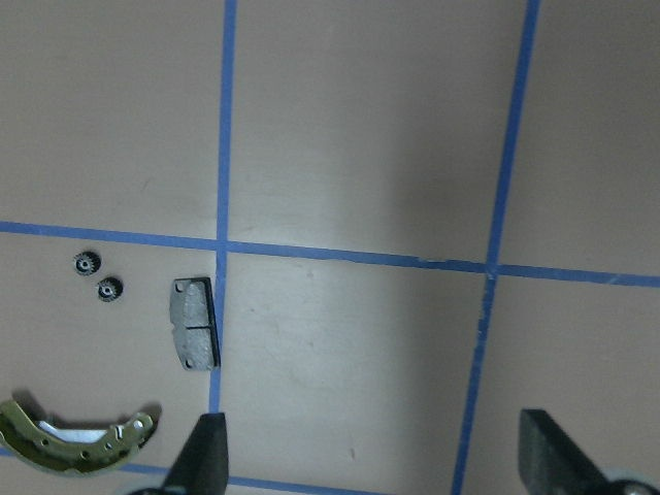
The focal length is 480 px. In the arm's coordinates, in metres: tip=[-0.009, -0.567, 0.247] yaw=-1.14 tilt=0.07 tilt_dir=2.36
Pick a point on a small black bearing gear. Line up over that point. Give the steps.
Small black bearing gear: pixel (86, 262)
Where the gripper would land: (368, 272)
Offset right in the picture ≈ -0.256 m
Offset up in the picture ≈ 0.014 m
Picture right, in the arm's axes = (cos(yaw), sin(yaw)) = (cos(-1.14), sin(-1.14)) = (0.418, -0.909)
Picture up, in the arm's axes = (-sin(yaw), cos(yaw)) = (0.909, 0.418)
Move = offset right · picture right + offset up · picture up = -0.256 · (0.418, -0.909) + 0.014 · (0.909, 0.418) = (-0.094, 0.239) m
New position = tip + move = (-0.009, -0.567) + (-0.094, 0.239) = (-0.103, -0.328) m
Distance to move = √((-0.094)² + 0.239²) = 0.257 m
Lined up before moving (within 0.02 m)? 0.257 ≥ 0.02, so no
